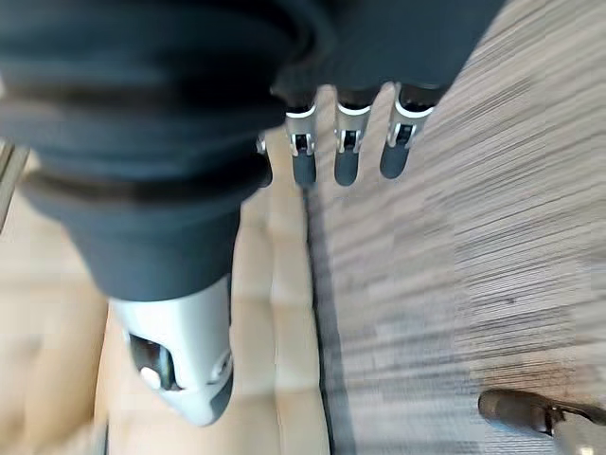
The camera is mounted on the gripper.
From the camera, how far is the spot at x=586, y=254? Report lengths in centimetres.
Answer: 49.7 cm
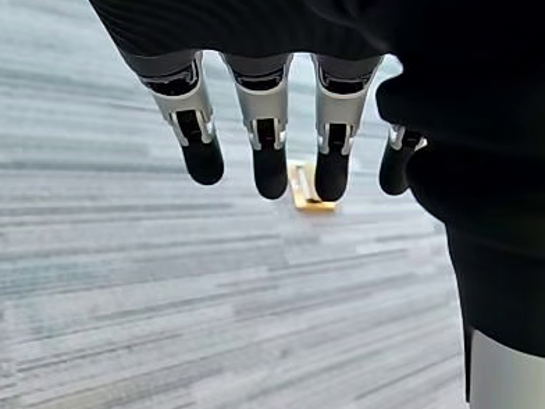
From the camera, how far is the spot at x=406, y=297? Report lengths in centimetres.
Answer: 101.2 cm
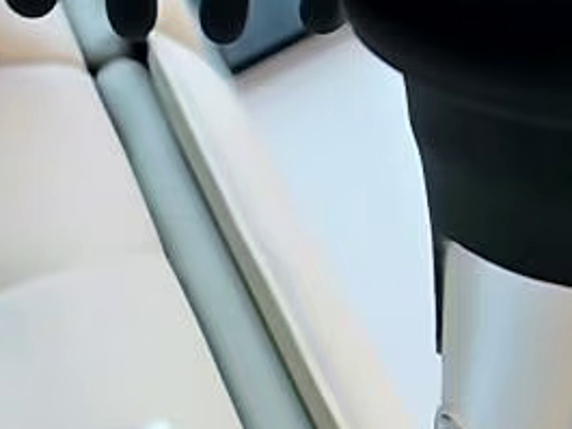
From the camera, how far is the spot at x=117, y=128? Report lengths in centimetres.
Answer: 64.1 cm
